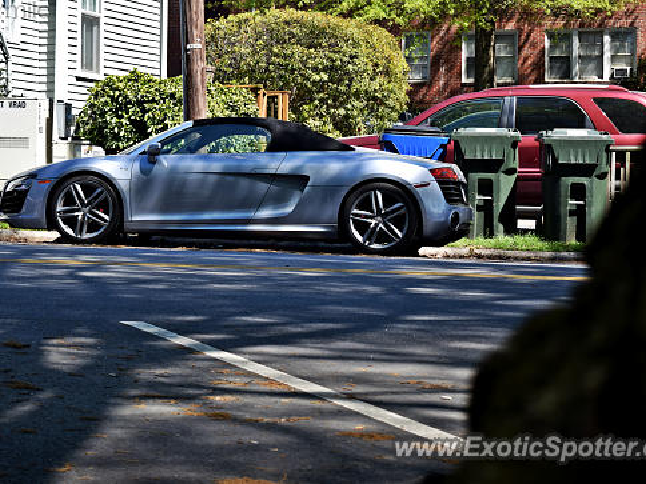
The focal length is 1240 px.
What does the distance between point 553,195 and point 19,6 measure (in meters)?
12.4

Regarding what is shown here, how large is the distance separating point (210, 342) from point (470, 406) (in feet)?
19.0

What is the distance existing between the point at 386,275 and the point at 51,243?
17.9 ft

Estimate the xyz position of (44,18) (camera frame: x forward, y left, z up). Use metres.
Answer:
(24.42, 5.51, 4.44)

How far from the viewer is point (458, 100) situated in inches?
657

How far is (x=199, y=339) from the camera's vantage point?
22.9ft

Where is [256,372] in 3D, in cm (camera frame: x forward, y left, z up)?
(602, 32, -64)

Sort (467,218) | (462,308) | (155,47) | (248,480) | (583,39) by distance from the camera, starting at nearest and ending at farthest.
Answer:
(248,480)
(462,308)
(467,218)
(155,47)
(583,39)

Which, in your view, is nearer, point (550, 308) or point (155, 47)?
point (550, 308)

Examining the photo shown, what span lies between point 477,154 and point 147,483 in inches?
469

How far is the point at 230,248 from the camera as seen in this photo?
14202mm

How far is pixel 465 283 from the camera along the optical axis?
10209mm

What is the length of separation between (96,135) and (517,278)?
1226cm

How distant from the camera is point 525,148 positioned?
16425 mm

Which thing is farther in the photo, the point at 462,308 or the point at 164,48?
the point at 164,48

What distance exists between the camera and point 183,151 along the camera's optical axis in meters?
14.3

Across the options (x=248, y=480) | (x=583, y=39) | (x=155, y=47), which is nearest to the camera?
(x=248, y=480)

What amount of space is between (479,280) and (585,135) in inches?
210

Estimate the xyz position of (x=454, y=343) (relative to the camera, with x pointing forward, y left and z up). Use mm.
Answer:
(7086, -749, -578)

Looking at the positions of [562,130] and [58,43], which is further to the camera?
[58,43]

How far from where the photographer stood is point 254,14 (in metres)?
31.4

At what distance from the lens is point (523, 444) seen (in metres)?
1.06

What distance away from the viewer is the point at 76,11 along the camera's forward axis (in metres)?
25.3
